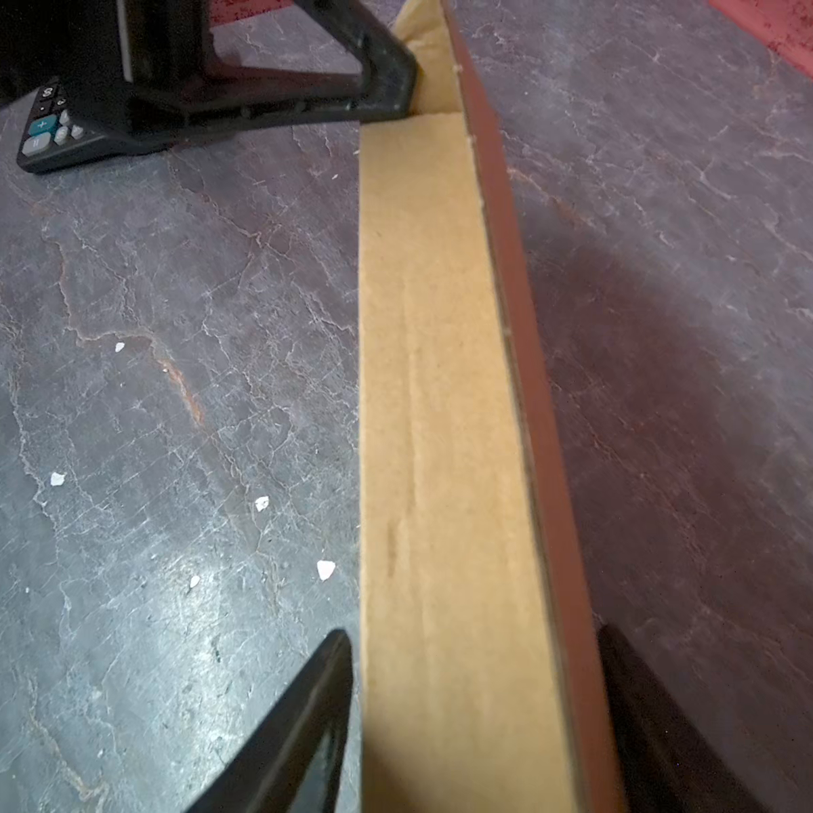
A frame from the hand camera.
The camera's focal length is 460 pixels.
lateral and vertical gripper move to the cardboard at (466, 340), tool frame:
0.2 cm right / 5.2 cm up
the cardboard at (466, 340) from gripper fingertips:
6.2 cm
